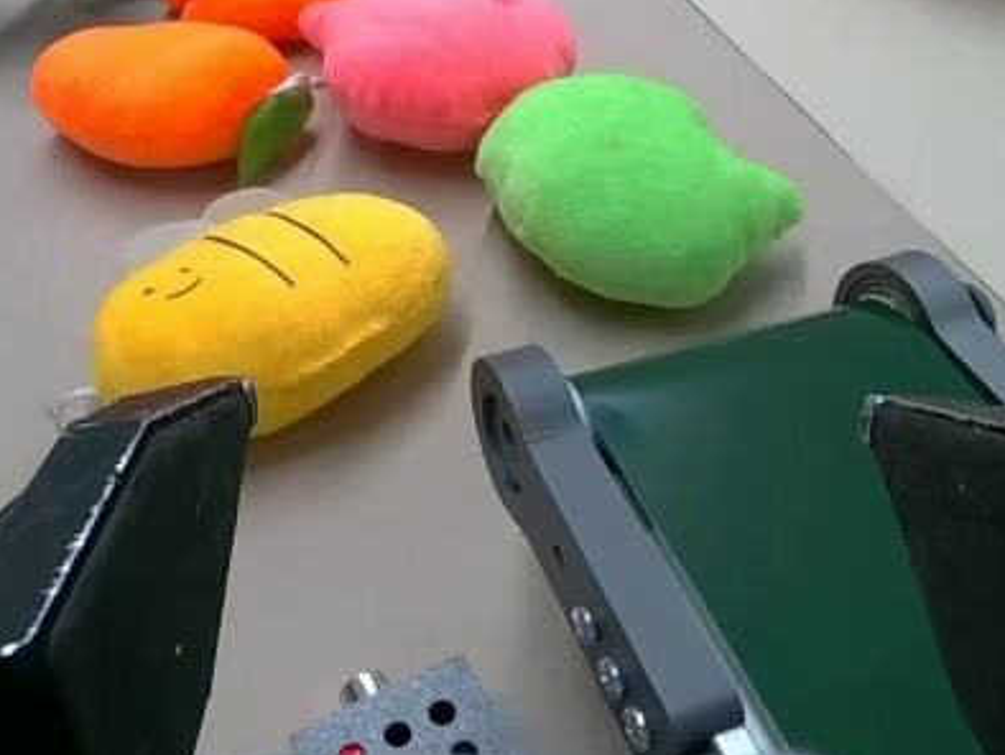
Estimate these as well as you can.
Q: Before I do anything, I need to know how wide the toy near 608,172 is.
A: approx. 3.6 in
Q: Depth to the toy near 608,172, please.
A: approx. 12.1 in
